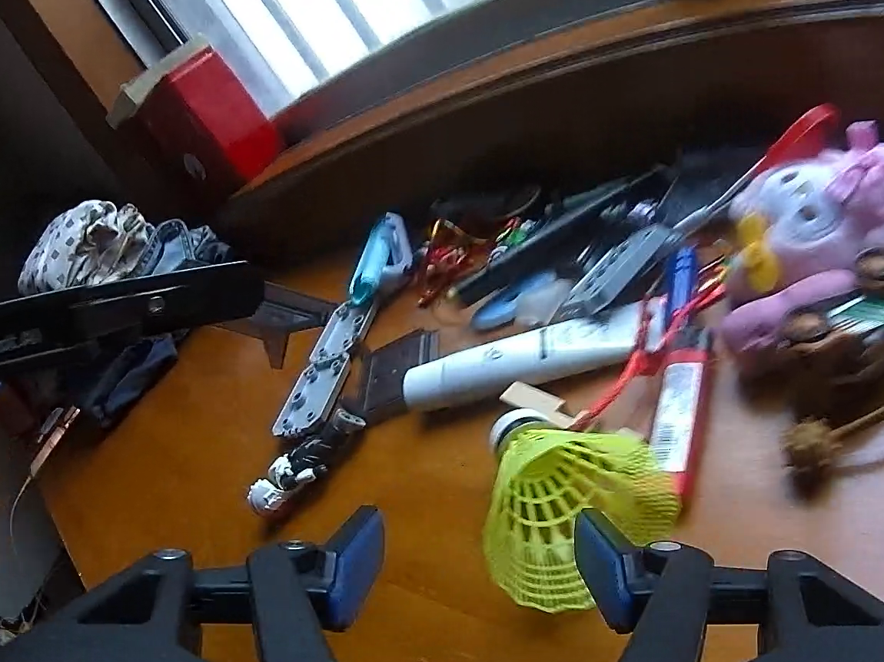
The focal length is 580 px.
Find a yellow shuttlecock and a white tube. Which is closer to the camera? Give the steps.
Yellow shuttlecock: pixel (552, 473), depth ≈ 18.0 cm
White tube: pixel (543, 355), depth ≈ 26.4 cm
Depths: 18.0 < 26.4
Answer: yellow shuttlecock
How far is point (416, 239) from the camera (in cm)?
47.1
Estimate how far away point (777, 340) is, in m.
0.190
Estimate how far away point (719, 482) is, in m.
0.189
